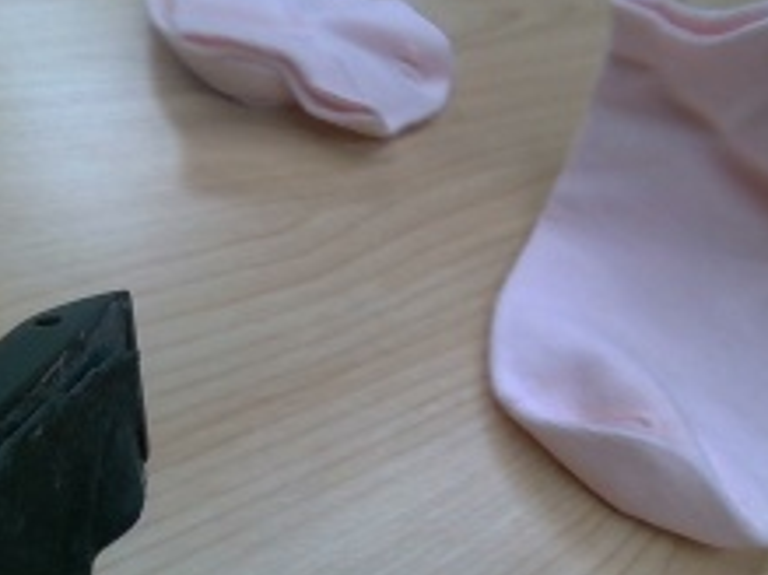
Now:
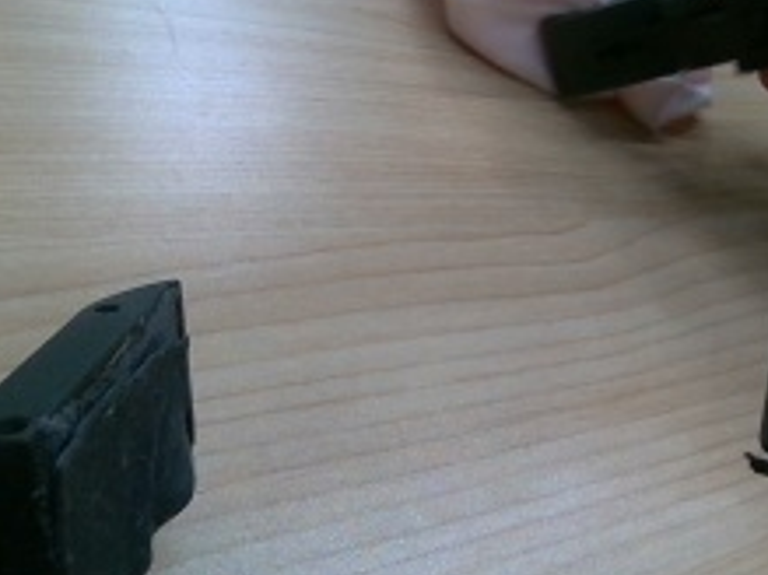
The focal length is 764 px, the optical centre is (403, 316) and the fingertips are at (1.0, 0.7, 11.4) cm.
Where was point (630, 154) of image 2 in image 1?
[341, 153]
